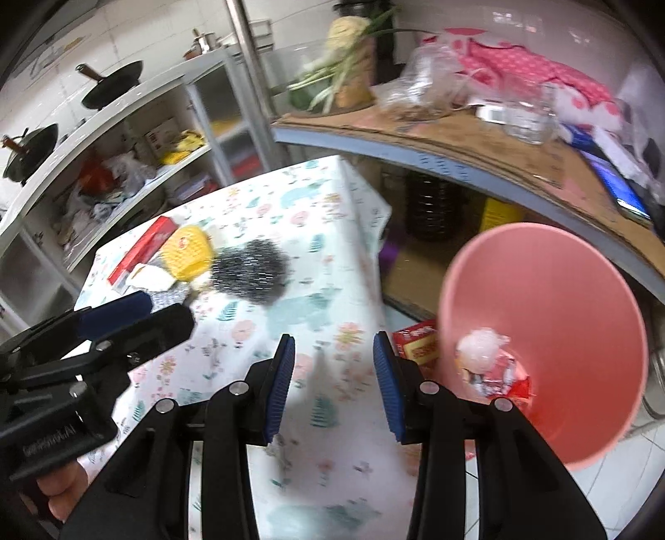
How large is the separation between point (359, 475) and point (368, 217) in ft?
1.100

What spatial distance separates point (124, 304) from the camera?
0.385 ft

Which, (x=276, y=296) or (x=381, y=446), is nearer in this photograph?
(x=381, y=446)

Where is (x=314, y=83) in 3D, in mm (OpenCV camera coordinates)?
(-35, -339, 363)

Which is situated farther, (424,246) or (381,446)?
(424,246)

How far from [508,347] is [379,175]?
490mm

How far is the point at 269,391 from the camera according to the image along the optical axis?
0.078m

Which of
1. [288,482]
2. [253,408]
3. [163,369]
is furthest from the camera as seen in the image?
[163,369]

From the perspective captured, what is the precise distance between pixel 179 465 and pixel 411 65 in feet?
1.454

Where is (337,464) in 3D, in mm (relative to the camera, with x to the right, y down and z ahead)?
(2, 112, 120)

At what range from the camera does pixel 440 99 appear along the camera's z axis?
0.940ft

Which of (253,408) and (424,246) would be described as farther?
(424,246)

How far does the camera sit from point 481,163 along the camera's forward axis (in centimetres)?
24.3

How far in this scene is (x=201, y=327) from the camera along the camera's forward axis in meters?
0.212

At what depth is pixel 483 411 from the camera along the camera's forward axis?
69 millimetres

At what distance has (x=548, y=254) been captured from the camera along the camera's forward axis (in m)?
0.193

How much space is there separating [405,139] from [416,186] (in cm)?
34.2

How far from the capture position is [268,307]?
212 mm

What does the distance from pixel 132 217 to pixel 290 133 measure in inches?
42.37

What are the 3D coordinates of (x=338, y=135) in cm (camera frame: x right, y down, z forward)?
(0.8, -22.6, 37.5)

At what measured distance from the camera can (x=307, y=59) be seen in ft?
1.093

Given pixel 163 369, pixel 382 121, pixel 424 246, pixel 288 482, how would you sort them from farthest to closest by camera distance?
1. pixel 424 246
2. pixel 382 121
3. pixel 163 369
4. pixel 288 482

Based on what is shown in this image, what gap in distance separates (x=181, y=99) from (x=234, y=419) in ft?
3.669
